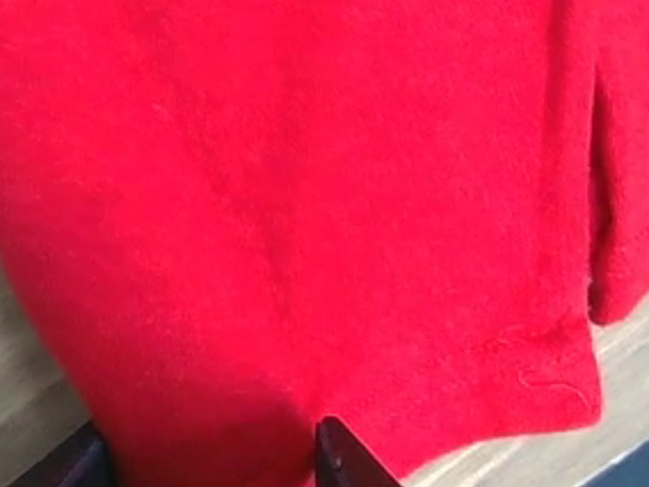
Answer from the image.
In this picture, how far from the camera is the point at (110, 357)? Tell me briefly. That's 133 mm.
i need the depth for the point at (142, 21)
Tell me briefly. I'd estimate 121 mm.
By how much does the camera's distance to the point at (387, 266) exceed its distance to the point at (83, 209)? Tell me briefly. I'd say 37 mm.
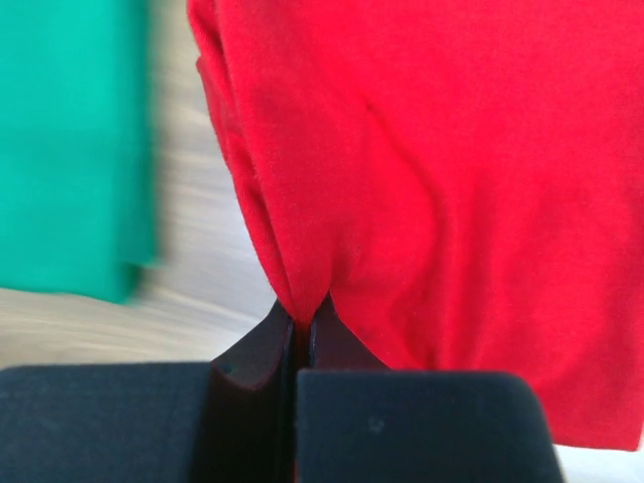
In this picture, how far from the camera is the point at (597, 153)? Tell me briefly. That's 190 mm.
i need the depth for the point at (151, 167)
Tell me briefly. I'd estimate 231 mm.
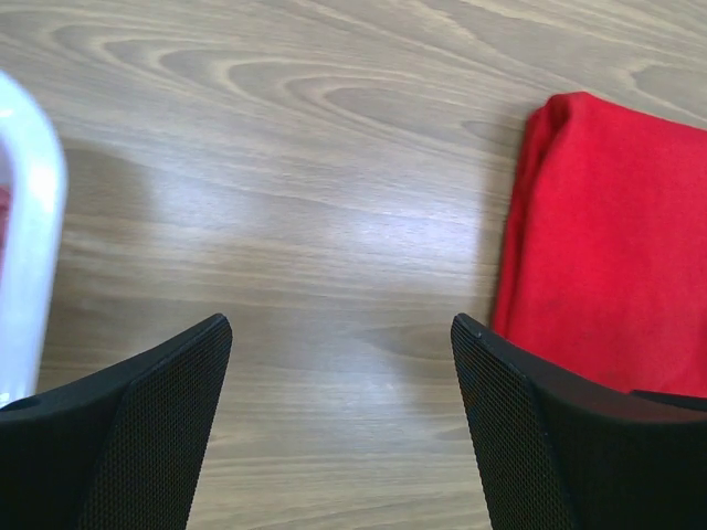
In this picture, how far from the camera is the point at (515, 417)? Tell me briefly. That's 93 mm.
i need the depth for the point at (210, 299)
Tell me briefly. I'd estimate 251 mm.
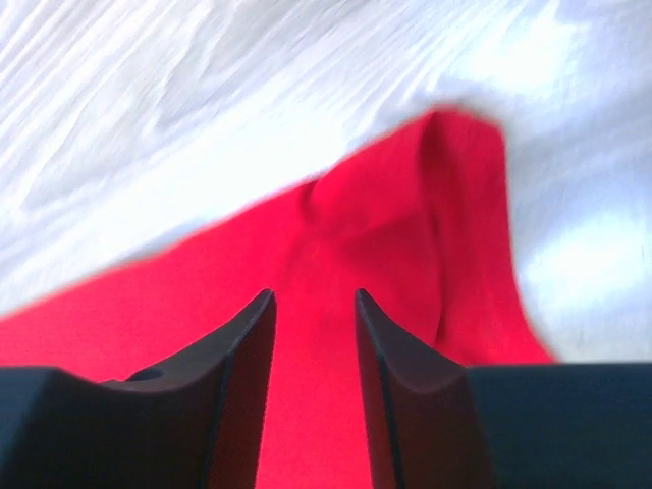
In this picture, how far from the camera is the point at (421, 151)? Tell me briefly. That's 176 mm.
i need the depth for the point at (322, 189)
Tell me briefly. I'd estimate 196 mm.
